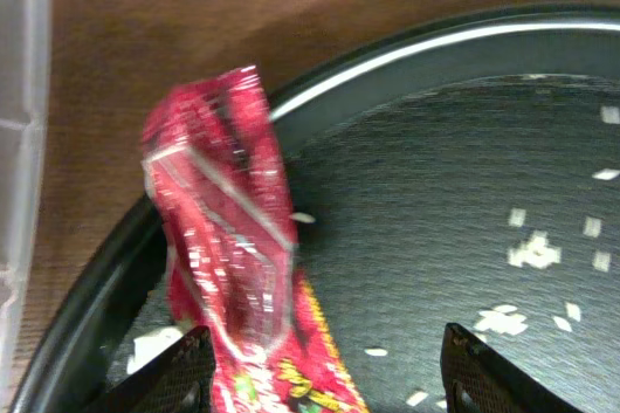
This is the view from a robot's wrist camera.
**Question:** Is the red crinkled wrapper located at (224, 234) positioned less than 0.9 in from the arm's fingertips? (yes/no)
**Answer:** no

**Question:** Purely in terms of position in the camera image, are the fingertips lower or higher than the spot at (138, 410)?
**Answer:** higher

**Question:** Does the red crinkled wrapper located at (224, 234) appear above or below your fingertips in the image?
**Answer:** above

